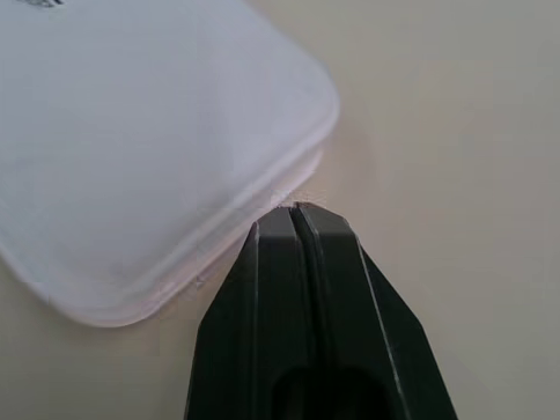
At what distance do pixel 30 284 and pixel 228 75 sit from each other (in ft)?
0.209

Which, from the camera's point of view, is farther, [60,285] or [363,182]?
[363,182]

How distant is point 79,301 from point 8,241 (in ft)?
0.059

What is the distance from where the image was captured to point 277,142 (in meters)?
0.105

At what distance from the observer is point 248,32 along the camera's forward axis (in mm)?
119

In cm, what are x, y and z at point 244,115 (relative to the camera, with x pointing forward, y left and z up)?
(10.6, 0.8, 2.2)

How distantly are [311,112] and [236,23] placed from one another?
0.109ft

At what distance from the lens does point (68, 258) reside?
86mm

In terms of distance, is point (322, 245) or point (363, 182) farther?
point (363, 182)

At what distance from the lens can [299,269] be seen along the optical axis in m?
0.068

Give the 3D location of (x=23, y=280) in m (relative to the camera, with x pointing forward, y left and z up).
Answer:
(0.085, 0.048, -0.013)

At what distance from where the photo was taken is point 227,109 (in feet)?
0.347

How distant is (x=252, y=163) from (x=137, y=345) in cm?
4.4

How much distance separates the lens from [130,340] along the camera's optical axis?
89 mm

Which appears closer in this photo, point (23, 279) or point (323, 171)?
point (23, 279)

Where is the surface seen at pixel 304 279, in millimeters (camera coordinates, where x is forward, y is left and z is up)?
(66, -4, -10)

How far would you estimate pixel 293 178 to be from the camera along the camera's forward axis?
109 millimetres

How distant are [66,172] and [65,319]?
29mm

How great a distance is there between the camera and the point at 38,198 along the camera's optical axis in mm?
89

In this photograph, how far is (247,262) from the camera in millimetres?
70
